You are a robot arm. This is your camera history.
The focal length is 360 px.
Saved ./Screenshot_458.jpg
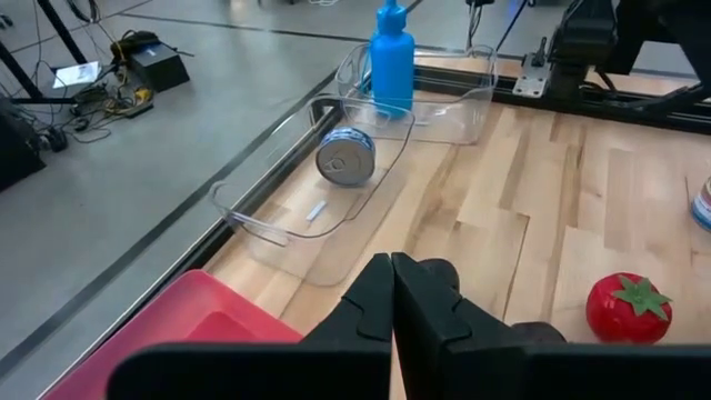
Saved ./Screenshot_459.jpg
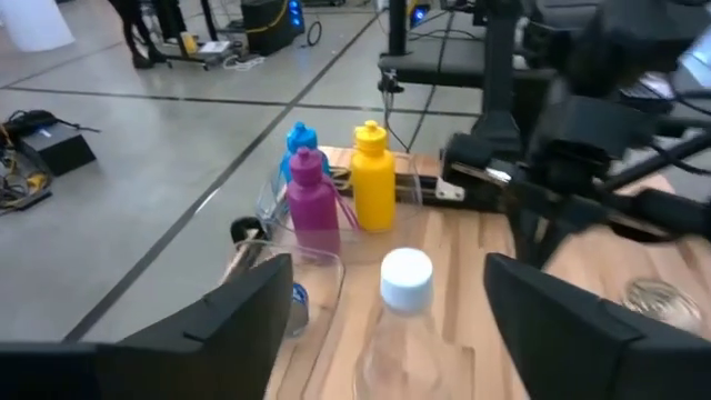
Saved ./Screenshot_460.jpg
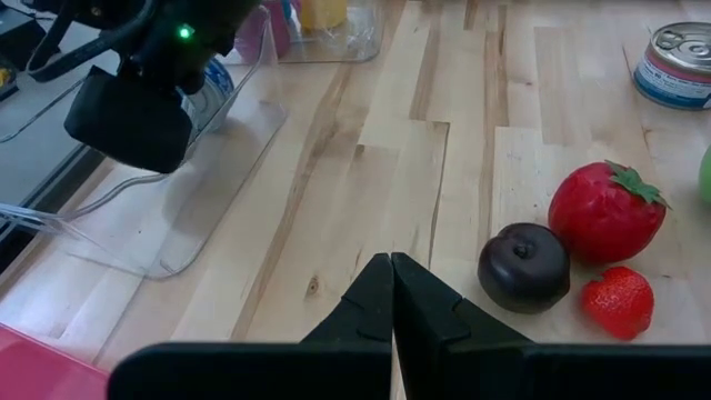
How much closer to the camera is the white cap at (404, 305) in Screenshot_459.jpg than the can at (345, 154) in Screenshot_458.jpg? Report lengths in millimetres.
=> 304 millimeters
